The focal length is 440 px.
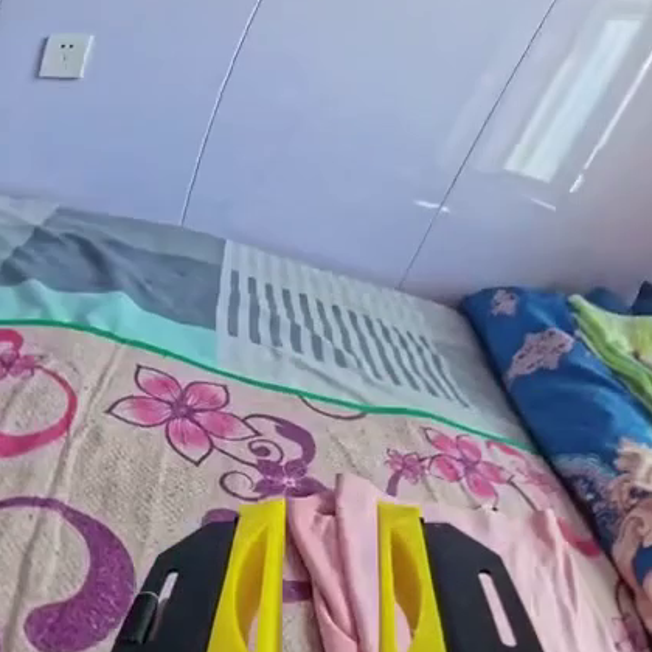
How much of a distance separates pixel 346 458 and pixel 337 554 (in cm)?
14.0

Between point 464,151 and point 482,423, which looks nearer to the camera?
point 482,423

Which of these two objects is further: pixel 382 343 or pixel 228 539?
pixel 382 343

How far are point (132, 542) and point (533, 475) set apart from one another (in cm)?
55.6

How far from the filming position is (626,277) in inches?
49.02

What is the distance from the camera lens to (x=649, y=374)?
27.69 inches

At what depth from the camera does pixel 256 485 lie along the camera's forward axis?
371 millimetres

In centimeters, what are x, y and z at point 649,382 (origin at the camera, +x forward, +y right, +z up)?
(68.7, 59.4, -5.2)

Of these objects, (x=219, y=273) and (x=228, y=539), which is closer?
(x=228, y=539)

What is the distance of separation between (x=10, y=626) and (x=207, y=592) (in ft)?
0.708

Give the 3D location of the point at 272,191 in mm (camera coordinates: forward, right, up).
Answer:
(1036, -121, 317)

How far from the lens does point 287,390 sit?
54.8 centimetres

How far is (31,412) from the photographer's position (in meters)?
0.337

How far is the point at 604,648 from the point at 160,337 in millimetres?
642

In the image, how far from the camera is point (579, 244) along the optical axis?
119.2cm

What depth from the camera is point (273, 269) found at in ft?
3.096

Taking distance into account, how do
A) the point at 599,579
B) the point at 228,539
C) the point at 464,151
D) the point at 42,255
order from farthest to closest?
the point at 464,151, the point at 42,255, the point at 599,579, the point at 228,539

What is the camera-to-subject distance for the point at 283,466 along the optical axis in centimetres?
40.9

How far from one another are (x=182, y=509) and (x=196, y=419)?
0.409ft

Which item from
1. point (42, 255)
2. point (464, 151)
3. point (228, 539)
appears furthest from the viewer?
point (464, 151)

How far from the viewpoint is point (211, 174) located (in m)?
0.994

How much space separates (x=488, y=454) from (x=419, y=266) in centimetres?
67.3

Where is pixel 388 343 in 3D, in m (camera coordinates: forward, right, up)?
(0.834, 0.117, -0.031)
